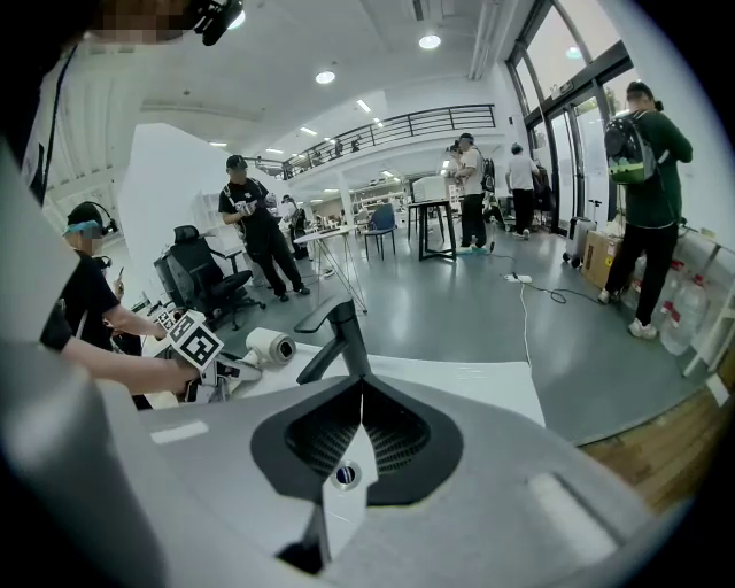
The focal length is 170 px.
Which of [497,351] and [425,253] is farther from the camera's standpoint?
[425,253]

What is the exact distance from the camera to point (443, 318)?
1.13m

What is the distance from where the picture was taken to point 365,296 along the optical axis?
1.63 m

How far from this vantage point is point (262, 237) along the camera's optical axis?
5.167ft

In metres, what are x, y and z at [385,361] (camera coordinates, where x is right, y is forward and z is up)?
(0.038, 0.320, -0.137)

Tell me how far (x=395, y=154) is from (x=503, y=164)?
10.003 ft

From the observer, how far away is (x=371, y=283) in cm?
188.6

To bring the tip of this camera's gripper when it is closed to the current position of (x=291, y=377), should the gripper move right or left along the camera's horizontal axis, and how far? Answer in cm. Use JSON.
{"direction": "left", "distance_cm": 14.8}

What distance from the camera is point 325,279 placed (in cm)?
221.9

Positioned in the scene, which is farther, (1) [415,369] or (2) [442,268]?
(2) [442,268]

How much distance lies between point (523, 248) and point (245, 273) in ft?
11.71

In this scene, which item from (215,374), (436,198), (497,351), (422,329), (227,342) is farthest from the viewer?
(436,198)

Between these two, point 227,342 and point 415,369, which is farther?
point 227,342

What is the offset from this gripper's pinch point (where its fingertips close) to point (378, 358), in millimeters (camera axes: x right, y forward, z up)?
(32, 221, -82)

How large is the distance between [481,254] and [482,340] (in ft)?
5.32

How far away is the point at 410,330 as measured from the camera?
110.8 centimetres

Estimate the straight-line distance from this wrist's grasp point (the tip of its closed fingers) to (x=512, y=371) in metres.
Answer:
0.30

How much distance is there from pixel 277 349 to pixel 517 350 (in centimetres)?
111.8

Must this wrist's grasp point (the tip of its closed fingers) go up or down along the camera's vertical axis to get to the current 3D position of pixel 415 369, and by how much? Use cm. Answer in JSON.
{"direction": "down", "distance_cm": 8.9}

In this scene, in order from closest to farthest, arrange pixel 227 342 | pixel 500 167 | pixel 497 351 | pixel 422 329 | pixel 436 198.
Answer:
pixel 497 351 → pixel 422 329 → pixel 227 342 → pixel 436 198 → pixel 500 167

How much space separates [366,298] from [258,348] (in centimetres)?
128.2

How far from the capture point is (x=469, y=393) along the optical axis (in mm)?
224

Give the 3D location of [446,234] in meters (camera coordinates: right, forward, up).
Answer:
(1.641, 3.255, 1.132)

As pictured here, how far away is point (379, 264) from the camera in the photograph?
2.37m

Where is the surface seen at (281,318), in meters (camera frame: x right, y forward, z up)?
(-0.777, 1.512, -0.263)

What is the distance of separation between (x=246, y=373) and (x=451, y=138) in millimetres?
6047

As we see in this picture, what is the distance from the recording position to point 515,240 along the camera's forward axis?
90.10 inches
